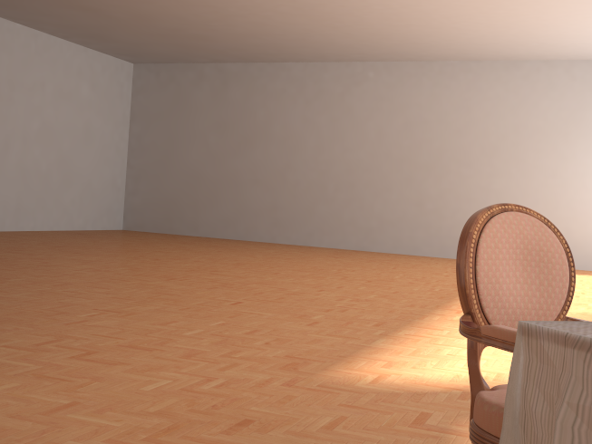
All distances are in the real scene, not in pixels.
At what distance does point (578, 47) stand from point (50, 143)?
10.3m

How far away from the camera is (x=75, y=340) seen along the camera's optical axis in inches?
185

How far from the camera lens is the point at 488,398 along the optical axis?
207 cm

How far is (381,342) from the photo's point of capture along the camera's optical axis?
5.48 m

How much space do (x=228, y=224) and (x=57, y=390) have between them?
48.0 feet

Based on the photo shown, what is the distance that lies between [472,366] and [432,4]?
1057 centimetres

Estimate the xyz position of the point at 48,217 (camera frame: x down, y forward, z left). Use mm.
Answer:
(-82, 16358, 5119)

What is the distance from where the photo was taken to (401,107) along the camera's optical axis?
16.8m

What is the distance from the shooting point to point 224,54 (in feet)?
56.3

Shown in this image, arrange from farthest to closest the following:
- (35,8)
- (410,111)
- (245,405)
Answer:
(410,111) > (35,8) > (245,405)

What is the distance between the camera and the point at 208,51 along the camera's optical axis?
663 inches

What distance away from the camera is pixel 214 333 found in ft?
17.5

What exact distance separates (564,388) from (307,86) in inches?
641

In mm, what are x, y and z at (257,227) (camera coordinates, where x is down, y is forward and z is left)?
(130, 17900, 872)

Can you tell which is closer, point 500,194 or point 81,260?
point 81,260

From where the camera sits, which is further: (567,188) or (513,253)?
(567,188)

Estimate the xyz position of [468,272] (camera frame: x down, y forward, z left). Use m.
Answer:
(0.14, 2.22, -0.46)

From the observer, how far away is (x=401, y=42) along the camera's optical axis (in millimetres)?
14879

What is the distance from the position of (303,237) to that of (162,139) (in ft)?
13.7

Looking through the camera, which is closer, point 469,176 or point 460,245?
point 460,245

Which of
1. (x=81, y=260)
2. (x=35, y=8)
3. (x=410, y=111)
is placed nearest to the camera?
(x=81, y=260)

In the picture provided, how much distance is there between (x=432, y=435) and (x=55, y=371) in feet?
5.91

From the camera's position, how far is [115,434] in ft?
9.65
